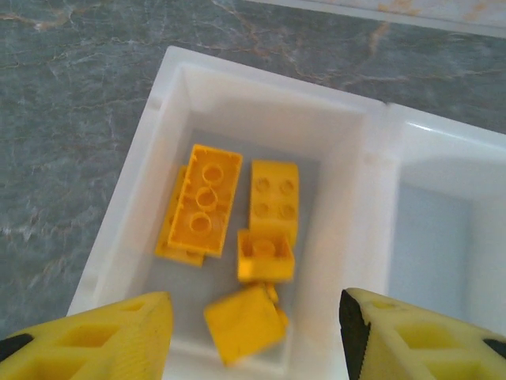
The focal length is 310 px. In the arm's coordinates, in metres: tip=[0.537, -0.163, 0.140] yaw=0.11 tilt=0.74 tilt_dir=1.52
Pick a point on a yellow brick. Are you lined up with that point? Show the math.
Yellow brick: pixel (247, 324)
Going straight down, the gripper lands at: (232, 293)
Offset right in the image ≈ 0.008 m
Offset up in the image ≈ -0.016 m
Image right, in the arm's axes = (cos(yaw), sin(yaw)) = (cos(0.11), sin(0.11)) = (0.994, 0.110)
Image up, in the arm's axes = (-sin(yaw), cos(yaw)) = (-0.110, 0.994)
Move = offset right · image right + offset up · image up = 0.008 · (0.994, 0.110) + (-0.016) · (-0.110, 0.994) = (0.010, -0.015) m
Target = tip + move = (0.537, -0.163) + (0.010, -0.015) = (0.547, -0.178) m
Length of the move = √(0.010² + (-0.015)²) = 0.018 m
Lined up (within 0.02 m)? 0.018 < 0.02, so yes
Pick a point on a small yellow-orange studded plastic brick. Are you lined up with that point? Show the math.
Small yellow-orange studded plastic brick: pixel (208, 191)
Going straight down, the gripper lands at: (232, 293)
Offset right in the image ≈ -0.015 m
Offset up in the image ≈ 0.061 m
Image right, in the arm's axes = (cos(yaw), sin(yaw)) = (cos(0.11), sin(0.11)) = (0.994, 0.110)
Image up, in the arm's axes = (-sin(yaw), cos(yaw)) = (-0.110, 0.994)
Move = offset right · image right + offset up · image up = -0.015 · (0.994, 0.110) + 0.061 · (-0.110, 0.994) = (-0.022, 0.059) m
Target = tip + move = (0.537, -0.163) + (-0.022, 0.059) = (0.515, -0.104) m
Length of the move = √((-0.022)² + 0.059²) = 0.063 m
Lined up (within 0.02 m)? 0.063 ≥ 0.02, so no
